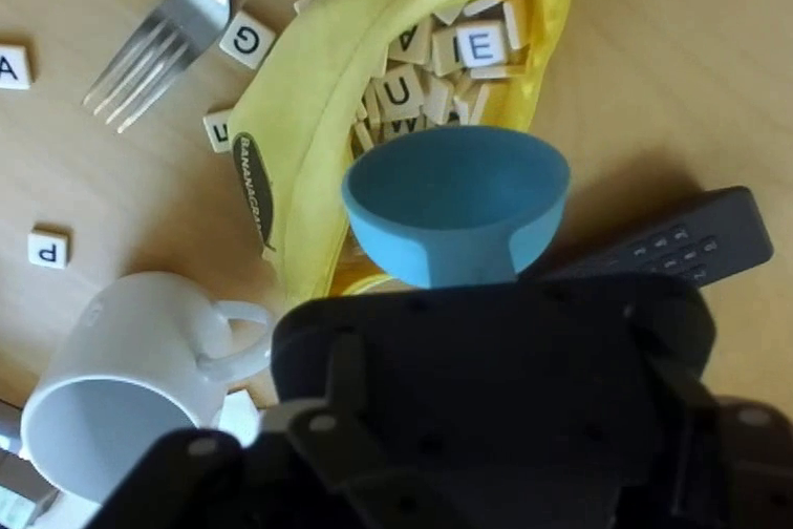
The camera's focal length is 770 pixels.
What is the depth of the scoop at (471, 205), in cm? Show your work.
True size ≈ 5.9 cm
Edge pixels: (347, 213), (566, 199)
Size in the image = √((566 - 347)² + (213 - 199)²) = 219 px
Depth = focal length · true size / size in the image = 770 · 5.9 / 219 = 20.7 cm
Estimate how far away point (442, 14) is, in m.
0.310
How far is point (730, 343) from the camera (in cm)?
42.4
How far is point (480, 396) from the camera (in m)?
0.145
